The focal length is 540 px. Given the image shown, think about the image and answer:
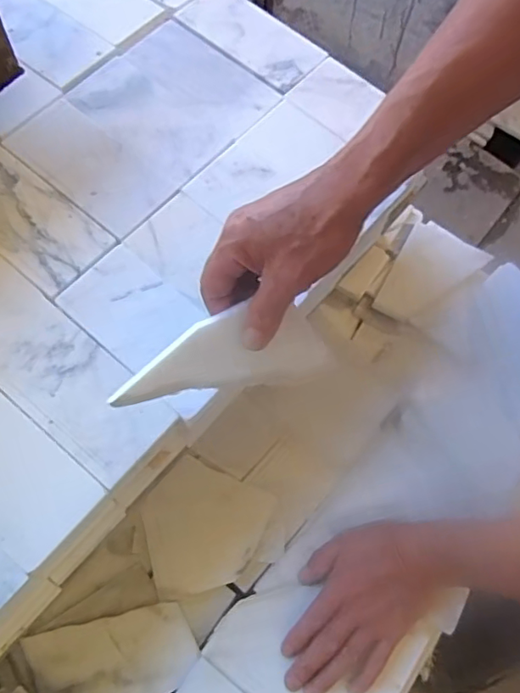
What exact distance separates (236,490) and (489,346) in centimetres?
33.6

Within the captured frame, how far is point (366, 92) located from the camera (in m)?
0.549

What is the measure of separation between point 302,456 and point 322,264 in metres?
0.300

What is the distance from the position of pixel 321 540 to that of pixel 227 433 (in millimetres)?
149

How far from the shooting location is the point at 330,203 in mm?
320

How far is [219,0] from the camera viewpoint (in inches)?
23.37

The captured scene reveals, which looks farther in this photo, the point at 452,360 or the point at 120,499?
the point at 452,360

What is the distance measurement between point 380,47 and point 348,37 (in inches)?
3.94

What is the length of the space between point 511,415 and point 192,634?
1.308 feet

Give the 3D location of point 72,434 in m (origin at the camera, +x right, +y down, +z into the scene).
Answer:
(-0.140, 0.066, 0.398)

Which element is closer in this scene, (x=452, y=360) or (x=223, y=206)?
(x=223, y=206)

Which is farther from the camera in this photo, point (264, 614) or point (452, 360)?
point (452, 360)

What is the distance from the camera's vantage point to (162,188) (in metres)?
0.489

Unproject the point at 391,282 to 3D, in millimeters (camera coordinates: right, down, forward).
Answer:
(156, -75, 659)

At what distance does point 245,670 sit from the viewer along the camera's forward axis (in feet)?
1.525

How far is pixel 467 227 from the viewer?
4.789 feet

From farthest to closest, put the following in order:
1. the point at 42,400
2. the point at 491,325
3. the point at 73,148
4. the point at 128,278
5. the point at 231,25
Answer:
the point at 491,325 > the point at 231,25 > the point at 73,148 > the point at 128,278 > the point at 42,400

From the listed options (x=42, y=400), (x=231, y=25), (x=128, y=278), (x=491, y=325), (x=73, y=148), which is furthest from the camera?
(x=491, y=325)

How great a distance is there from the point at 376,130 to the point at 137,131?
0.891ft

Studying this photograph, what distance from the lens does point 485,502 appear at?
21.02 inches

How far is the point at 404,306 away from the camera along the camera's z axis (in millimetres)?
655

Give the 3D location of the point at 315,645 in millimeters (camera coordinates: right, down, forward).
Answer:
(47, 259, 461)

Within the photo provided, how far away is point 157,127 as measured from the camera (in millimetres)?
514
